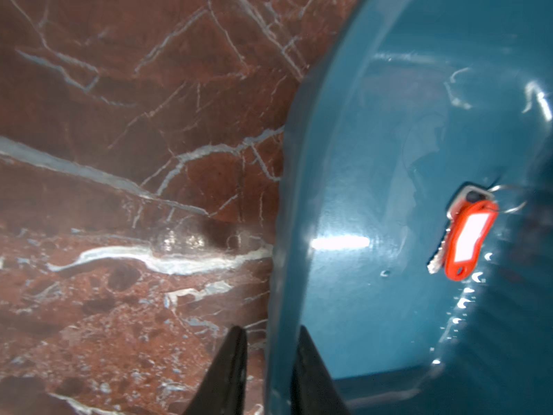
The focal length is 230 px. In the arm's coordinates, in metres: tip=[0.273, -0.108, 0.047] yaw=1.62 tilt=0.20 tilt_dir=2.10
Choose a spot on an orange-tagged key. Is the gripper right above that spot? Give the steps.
Orange-tagged key: at (472, 223)
Going straight down, the gripper lands at: (255, 277)
Gap right in the image ≈ 0.124 m
Gap up in the image ≈ 0.024 m
Image right, in the arm's axes = (cos(yaw), sin(yaw)) = (cos(1.62), sin(1.62)) = (-0.049, 0.999)
Image up, in the arm's axes = (-sin(yaw), cos(yaw)) = (-0.999, -0.049)
Move = gap right · image right + gap up · image up = 0.124 · (-0.049, 0.999) + 0.024 · (-0.999, -0.049) = (-0.030, 0.123) m
New position = tip + move = (0.273, -0.108) + (-0.030, 0.123) = (0.243, 0.015) m
Distance to move = √((-0.030)² + 0.123²) = 0.127 m
Lined up (within 0.02 m)? 0.127 ≥ 0.02, so no
